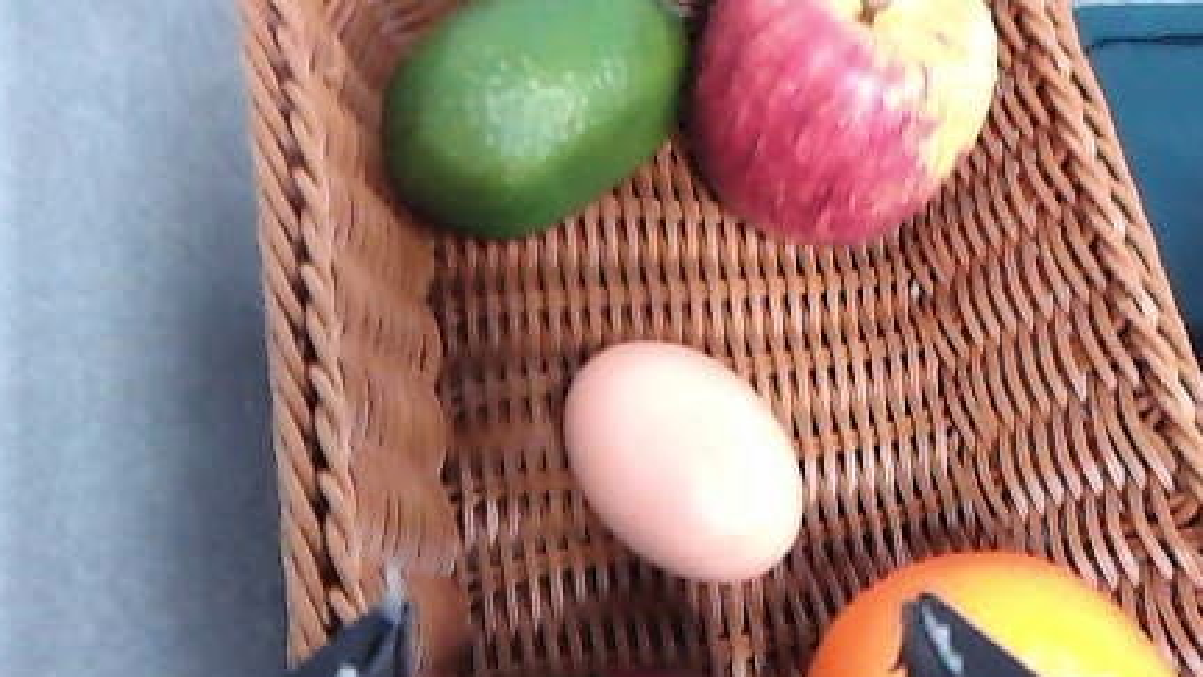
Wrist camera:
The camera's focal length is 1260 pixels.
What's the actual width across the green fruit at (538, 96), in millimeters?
52
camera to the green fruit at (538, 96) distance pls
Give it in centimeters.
27.6
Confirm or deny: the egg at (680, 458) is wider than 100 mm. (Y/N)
N
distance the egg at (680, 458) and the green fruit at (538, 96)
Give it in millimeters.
85
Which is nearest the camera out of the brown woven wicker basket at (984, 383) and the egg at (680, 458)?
egg
